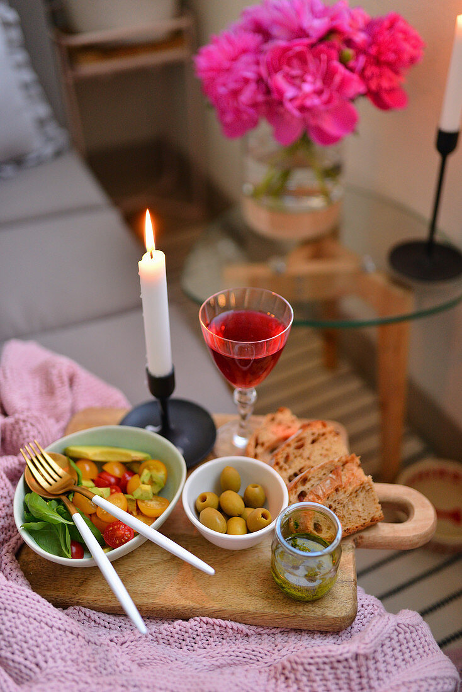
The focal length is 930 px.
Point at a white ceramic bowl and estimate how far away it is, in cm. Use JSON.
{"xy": [114, 441], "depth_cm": 85.5}
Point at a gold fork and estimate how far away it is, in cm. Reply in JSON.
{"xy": [68, 484], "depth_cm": 79.2}
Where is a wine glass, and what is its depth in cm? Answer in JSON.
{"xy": [245, 350], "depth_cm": 78.2}
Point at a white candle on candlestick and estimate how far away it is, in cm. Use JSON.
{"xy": [154, 305], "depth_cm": 78.0}
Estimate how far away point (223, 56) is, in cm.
108.3
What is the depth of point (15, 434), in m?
0.885
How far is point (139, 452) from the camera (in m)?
0.842
